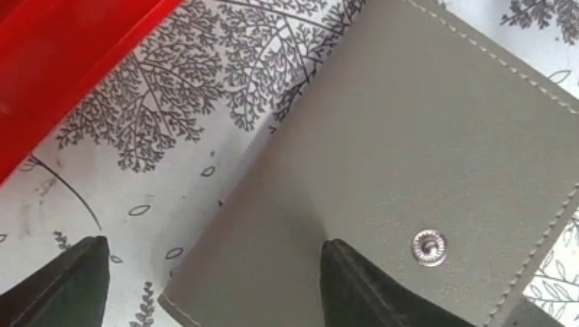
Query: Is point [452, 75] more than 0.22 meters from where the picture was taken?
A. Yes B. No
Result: B. No
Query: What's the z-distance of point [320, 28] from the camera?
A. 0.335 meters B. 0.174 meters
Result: B. 0.174 meters
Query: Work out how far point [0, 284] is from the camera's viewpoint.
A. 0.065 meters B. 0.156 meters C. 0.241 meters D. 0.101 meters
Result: B. 0.156 meters
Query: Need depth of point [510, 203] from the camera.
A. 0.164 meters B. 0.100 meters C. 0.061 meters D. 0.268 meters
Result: A. 0.164 meters
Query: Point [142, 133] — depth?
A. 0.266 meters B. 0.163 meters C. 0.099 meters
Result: B. 0.163 meters
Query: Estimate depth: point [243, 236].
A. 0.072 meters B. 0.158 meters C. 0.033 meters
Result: B. 0.158 meters
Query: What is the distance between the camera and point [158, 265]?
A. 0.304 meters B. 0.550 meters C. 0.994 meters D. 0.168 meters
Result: D. 0.168 meters
